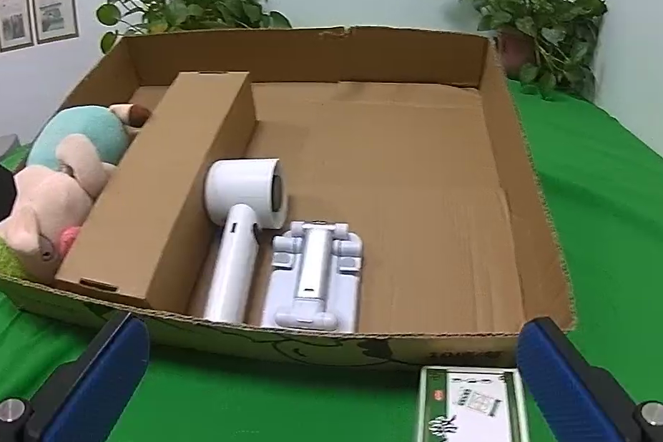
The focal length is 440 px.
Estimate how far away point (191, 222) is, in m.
0.32
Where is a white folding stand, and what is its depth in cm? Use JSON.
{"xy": [313, 286], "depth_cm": 30.2}
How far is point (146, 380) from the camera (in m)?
0.27
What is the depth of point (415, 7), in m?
1.21
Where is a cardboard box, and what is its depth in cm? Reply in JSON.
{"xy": [393, 134], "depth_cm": 44.5}
